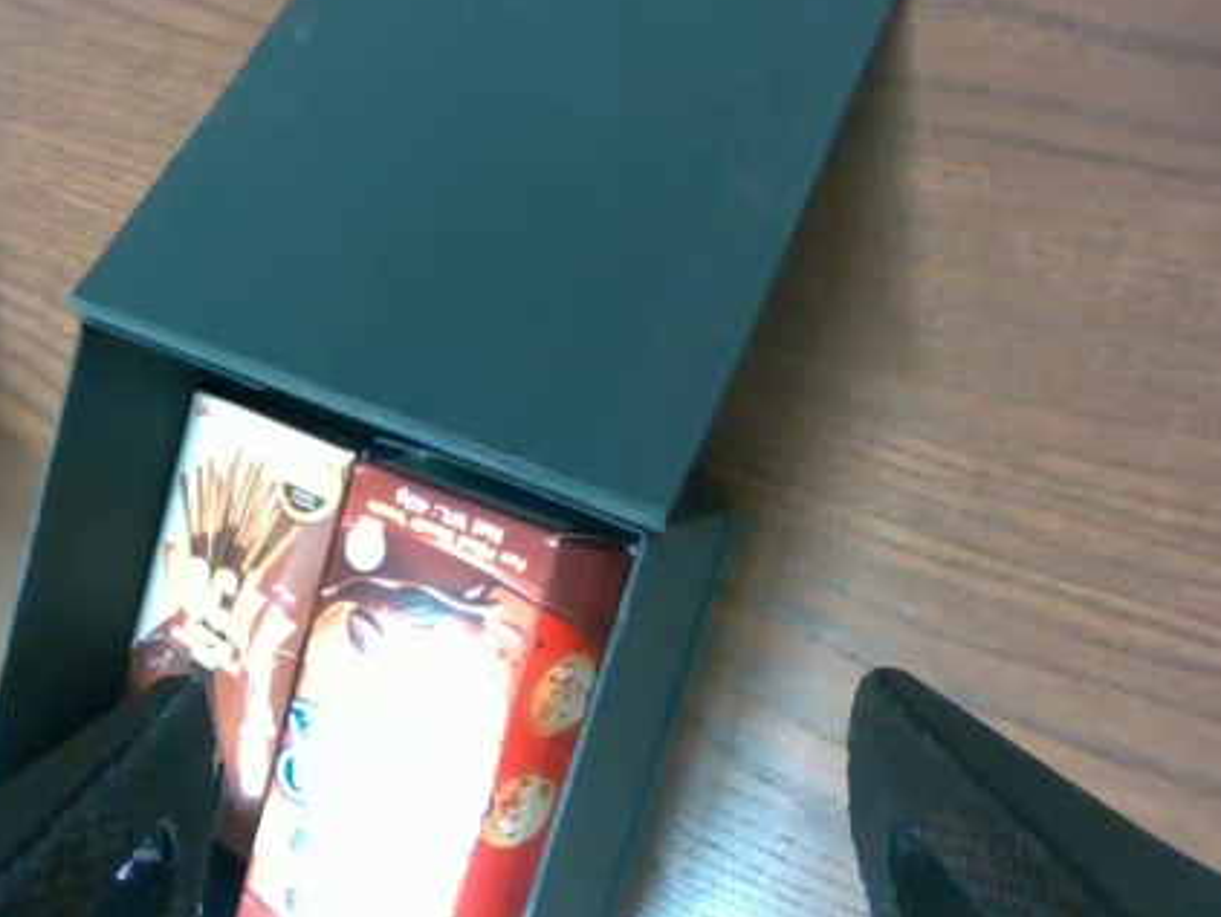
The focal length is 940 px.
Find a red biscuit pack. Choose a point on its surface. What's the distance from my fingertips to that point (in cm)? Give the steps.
Where the fingertips would meet: at (515, 745), depth: about 9.5 cm
Red biscuit pack: at (464, 608), depth: about 22.7 cm
Forward = object depth - fingertip depth = 22.7 - 9.5 = 13.2 cm
Right of the fingertips: about -1.3 cm
Down from the fingertips: about 1.6 cm
Total distance = sqrt(forward^2 + right^2 + down^2) = sqrt(13.2^2 + (-1.3)^2 + 1.6^2) = 13.4 cm
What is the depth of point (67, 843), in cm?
6.6
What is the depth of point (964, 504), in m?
0.256
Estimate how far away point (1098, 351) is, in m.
0.244
